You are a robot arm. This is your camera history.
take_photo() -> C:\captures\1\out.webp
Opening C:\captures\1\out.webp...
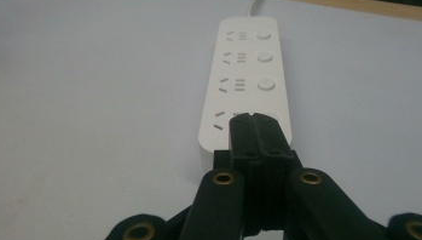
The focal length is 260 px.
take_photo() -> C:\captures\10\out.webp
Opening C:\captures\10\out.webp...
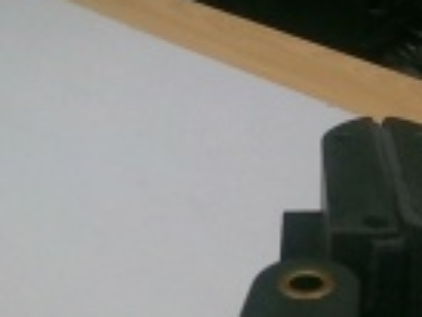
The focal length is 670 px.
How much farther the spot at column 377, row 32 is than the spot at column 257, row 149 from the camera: 1464 mm.
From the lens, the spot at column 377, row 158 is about 91 mm away.
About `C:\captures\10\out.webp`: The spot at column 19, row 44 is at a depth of 561 mm.
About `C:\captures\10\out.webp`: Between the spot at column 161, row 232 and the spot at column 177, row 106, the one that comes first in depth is the spot at column 161, row 232.
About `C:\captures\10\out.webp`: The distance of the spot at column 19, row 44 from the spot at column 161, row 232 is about 269 mm.
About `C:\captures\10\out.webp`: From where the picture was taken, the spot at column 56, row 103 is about 480 mm away.
